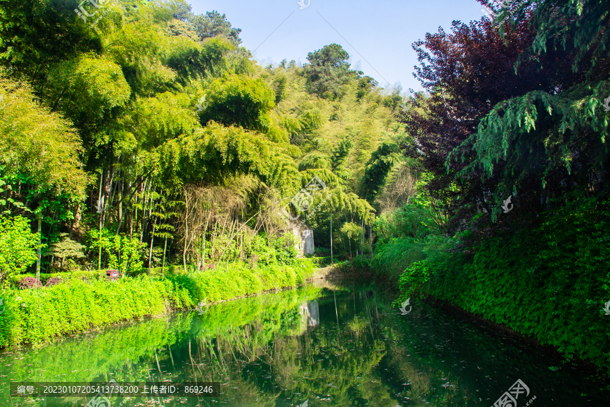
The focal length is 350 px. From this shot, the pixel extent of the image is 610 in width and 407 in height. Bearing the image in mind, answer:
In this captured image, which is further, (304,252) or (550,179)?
(304,252)

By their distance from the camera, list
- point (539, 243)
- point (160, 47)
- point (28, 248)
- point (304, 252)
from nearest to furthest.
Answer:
point (539, 243) < point (28, 248) < point (160, 47) < point (304, 252)

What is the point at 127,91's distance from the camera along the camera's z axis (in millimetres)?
7234

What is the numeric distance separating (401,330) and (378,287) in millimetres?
7289

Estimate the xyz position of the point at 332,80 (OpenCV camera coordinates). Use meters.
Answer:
(2.44, -10.92, 31.31)

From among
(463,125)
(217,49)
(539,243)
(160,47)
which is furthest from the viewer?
(217,49)

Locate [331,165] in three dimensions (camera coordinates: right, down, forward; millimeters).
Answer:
(1381, -1975, 18188)

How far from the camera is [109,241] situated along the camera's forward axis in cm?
902

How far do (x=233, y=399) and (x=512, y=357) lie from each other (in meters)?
3.32

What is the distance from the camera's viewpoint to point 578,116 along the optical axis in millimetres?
3369

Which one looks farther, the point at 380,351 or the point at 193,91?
the point at 193,91

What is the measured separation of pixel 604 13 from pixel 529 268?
2847 mm

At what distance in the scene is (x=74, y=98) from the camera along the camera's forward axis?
703 cm

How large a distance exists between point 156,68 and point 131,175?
9.48ft

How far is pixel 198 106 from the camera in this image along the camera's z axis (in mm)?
9648

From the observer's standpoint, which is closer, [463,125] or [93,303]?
[463,125]

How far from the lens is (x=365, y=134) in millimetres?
20688

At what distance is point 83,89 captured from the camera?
6785 mm

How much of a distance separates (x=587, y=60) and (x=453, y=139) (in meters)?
1.80

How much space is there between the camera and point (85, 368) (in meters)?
4.49

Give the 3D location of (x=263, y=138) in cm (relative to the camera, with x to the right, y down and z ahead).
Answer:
(-108, -172, 926)

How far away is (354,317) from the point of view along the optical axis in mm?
7688

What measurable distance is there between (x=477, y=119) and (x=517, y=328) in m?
3.08
